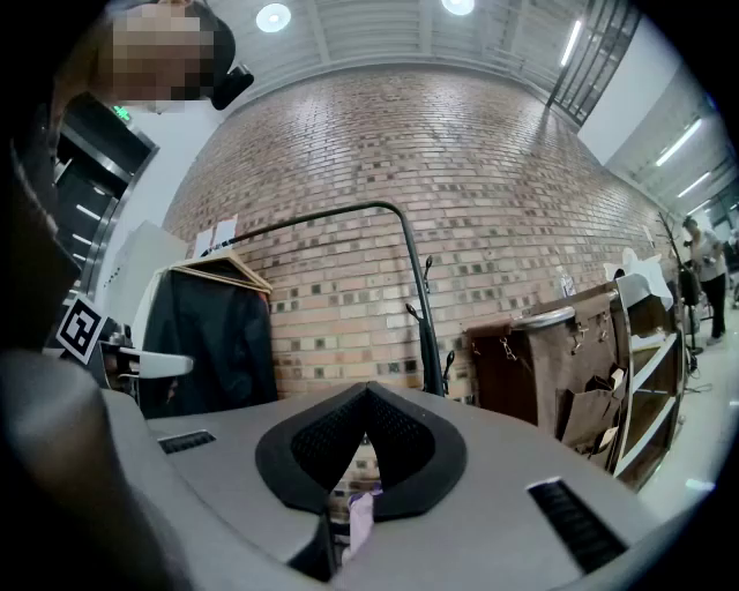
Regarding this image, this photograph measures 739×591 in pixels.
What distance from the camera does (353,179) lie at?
3.052 feet

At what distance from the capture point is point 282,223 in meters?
0.645

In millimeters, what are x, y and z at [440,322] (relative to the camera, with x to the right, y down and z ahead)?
(297, 120, 696)

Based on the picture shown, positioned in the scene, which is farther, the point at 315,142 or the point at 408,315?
the point at 315,142

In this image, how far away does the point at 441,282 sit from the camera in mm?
735

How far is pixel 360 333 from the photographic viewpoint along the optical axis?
72.1 cm

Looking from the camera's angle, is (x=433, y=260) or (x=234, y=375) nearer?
(x=234, y=375)

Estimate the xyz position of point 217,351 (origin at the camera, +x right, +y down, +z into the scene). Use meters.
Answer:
(-0.562, 0.213, 0.509)

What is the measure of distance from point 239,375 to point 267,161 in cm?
156.0

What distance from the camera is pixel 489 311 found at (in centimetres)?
68.2

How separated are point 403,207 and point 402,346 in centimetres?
68.9

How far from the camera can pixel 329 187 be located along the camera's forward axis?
0.934 meters

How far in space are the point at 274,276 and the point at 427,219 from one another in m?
0.833

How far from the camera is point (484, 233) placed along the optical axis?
76.8 centimetres

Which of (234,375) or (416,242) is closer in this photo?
(234,375)

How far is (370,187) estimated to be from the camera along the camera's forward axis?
901mm

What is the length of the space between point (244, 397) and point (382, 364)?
0.577 meters
